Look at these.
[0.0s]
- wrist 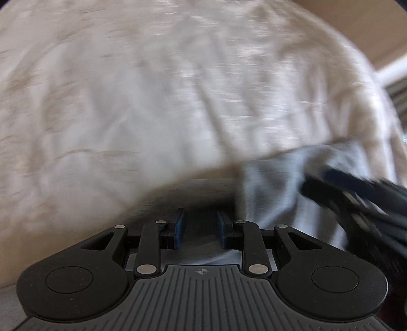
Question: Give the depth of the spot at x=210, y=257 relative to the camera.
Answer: 14 centimetres.

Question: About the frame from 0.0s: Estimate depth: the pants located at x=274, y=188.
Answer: 16 centimetres.

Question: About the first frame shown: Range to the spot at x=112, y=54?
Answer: 16 centimetres.

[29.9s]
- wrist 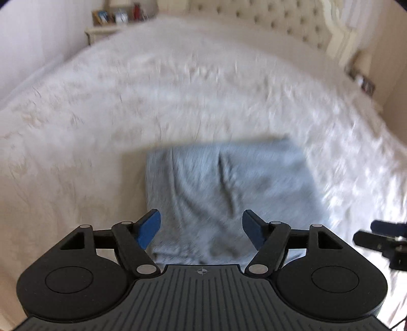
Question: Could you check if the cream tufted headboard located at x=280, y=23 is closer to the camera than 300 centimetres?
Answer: Yep.

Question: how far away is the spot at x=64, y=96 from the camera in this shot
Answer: 37 centimetres.

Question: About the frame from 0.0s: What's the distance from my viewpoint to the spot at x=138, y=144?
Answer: 15 centimetres.

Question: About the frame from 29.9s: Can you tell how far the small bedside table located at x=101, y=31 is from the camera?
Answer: 121 centimetres.

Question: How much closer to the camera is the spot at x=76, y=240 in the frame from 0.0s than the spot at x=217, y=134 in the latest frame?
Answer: 26 centimetres.

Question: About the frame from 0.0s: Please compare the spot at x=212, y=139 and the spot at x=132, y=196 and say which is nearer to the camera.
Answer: The spot at x=132, y=196.

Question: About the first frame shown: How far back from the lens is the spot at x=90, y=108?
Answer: 14 centimetres.

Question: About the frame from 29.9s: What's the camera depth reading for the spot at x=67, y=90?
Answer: 39 centimetres.

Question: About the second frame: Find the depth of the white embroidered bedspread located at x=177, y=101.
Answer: 42 centimetres.

